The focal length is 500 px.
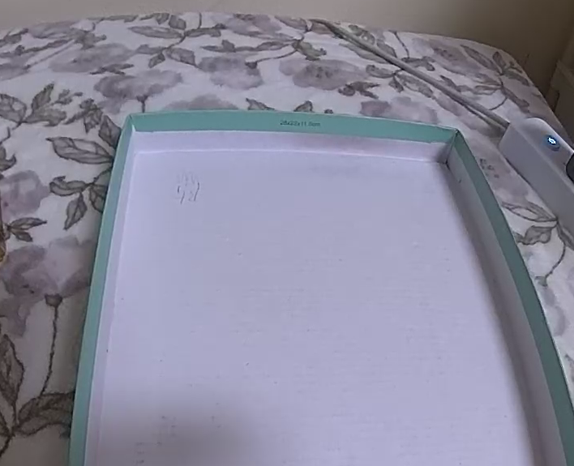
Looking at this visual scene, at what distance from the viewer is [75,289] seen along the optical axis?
0.831 feet

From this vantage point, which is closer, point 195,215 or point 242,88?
point 195,215

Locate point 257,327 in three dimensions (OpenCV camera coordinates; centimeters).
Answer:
(-1.5, 4.7, 24.7)

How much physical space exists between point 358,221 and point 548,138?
0.646ft

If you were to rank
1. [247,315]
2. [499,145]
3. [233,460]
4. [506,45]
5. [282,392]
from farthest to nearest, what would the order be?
[506,45]
[499,145]
[247,315]
[282,392]
[233,460]

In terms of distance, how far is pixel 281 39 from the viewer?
47.2 centimetres

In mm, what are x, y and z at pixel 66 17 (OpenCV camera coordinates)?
(-232, -260, 494)

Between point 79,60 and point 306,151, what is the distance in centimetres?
24.3

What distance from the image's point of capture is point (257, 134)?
335 millimetres

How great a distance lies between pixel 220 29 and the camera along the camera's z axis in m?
0.479

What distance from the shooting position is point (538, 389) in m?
0.235

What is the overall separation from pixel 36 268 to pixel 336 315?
170 millimetres

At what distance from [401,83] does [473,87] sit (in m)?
0.084

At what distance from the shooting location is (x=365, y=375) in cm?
23.6

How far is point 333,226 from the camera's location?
11.83 inches

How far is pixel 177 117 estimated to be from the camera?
319mm

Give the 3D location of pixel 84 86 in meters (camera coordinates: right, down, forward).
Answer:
(-0.163, -0.132, 0.389)

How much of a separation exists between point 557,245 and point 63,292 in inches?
12.93

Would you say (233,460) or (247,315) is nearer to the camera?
(233,460)

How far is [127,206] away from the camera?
0.295 meters

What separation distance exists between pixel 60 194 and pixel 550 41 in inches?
23.67

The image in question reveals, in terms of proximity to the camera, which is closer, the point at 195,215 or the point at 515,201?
the point at 195,215

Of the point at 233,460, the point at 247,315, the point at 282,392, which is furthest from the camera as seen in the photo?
the point at 247,315
